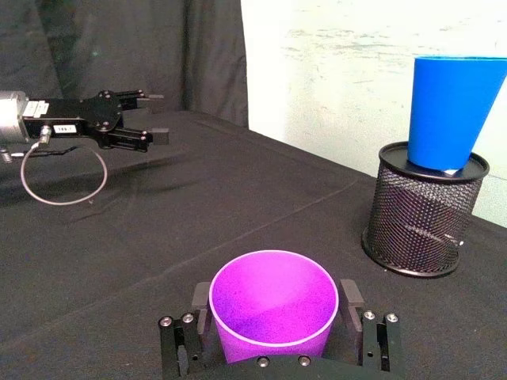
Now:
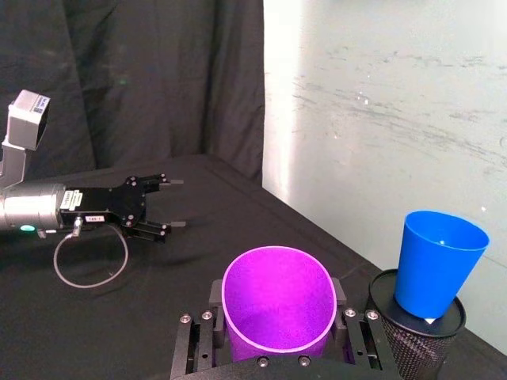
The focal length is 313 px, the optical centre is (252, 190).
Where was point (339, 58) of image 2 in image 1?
out of view
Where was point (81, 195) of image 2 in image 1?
[47, 105]
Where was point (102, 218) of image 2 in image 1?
[73, 129]
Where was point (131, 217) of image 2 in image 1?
[106, 123]
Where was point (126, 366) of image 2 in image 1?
[111, 272]
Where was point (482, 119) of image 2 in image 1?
[474, 26]
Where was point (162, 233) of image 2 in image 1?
[143, 138]
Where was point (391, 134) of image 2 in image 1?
[380, 65]
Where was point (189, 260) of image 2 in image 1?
[177, 187]
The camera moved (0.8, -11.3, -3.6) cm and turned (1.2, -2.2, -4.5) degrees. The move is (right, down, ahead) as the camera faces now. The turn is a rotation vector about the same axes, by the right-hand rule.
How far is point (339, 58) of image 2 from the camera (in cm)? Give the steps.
In image 1: out of view, so can't triangulate
Estimated depth ≈ 81.6 cm
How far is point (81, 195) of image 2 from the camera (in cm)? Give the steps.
In image 1: (47, 105)
Lens distortion: small
Corrected for the turn = (47, 105) rotated by (-1.2, 2.2, 4.5) degrees = (72, 99)
Parallax in y = 99 - 195 = -96 px
Pixels from centre = 99 - 190 = -91 px
Depth = (focal length * move down - pixels from centre * move ahead) / parallax = (313 * (-11.3) - (-91) * (-3.6)) / (-96) = (-3536.9 - 327.6) / (-96) = -3864.5 / (-96) = 40.3 cm
